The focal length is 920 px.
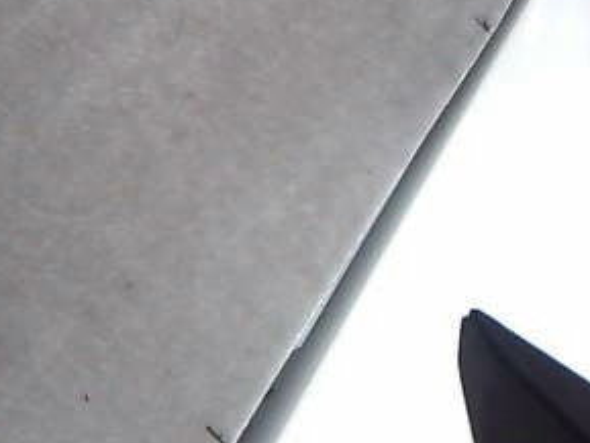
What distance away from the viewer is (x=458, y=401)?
35.8 centimetres

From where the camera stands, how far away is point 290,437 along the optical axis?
321 mm

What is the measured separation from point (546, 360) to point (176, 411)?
0.683 ft

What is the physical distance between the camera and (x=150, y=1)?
1.078ft

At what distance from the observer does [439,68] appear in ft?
1.292

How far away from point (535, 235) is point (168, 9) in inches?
7.07

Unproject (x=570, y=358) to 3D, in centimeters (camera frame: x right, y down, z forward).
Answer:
(11.0, 5.4, 39.2)

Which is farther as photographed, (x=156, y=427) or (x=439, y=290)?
(x=439, y=290)

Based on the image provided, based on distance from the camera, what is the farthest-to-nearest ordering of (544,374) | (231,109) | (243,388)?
1. (231,109)
2. (243,388)
3. (544,374)

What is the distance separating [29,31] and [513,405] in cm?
24.2

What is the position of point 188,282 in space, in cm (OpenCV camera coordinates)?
(-3.6, 2.1, 31.5)

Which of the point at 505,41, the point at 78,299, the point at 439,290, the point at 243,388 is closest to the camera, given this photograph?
the point at 78,299

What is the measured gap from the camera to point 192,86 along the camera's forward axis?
13.02 inches

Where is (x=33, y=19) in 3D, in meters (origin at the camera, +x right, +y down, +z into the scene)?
(-0.089, -0.068, 0.304)

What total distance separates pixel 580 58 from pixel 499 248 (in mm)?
112

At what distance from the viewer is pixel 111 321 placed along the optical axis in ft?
0.978

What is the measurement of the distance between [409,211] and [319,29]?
0.080m

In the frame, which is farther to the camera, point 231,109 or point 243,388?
point 231,109

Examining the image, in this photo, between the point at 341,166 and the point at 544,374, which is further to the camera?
the point at 341,166

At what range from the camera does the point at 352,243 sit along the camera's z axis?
352 mm

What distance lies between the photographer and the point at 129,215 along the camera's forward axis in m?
0.308

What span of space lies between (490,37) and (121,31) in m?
0.182

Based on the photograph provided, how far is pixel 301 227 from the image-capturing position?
1.121 ft
